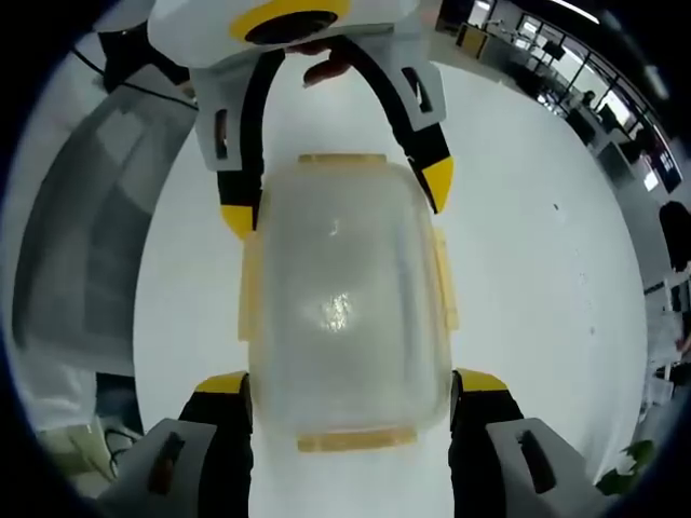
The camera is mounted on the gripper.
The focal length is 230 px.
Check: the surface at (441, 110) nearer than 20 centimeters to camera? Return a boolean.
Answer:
true
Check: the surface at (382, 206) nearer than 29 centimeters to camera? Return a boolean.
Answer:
true
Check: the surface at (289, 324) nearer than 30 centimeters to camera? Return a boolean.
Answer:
true
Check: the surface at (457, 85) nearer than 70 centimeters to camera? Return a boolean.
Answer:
true
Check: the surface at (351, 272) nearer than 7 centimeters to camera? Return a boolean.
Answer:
false
